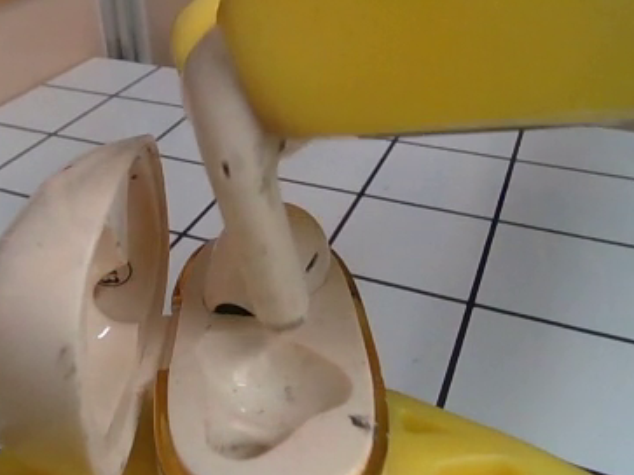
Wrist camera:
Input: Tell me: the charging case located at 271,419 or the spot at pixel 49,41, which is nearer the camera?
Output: The closer one is the charging case located at 271,419.
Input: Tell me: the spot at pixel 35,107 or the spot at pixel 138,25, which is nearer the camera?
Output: The closer one is the spot at pixel 35,107.
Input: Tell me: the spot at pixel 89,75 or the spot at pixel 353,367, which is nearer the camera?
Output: The closer one is the spot at pixel 353,367.
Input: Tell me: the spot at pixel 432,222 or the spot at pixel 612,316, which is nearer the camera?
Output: The closer one is the spot at pixel 612,316.
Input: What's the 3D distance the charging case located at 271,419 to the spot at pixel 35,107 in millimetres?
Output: roughly 688 millimetres
